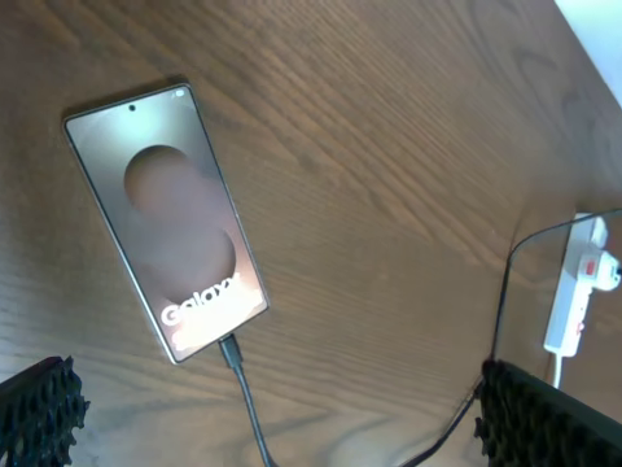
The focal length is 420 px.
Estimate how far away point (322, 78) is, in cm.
32.5
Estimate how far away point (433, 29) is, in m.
0.393
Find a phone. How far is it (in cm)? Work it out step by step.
Pixel: (138, 138)
Edges: (124, 100), (213, 341)
Span in pixels = √((213 − 124)² + (341 − 100)²) = 257 px
Real span ≈ 15.9 cm
Depth = focal length × real span ÷ span in pixels = 420 × 15.9 ÷ 257 = 26.0 cm
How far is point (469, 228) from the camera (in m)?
0.458
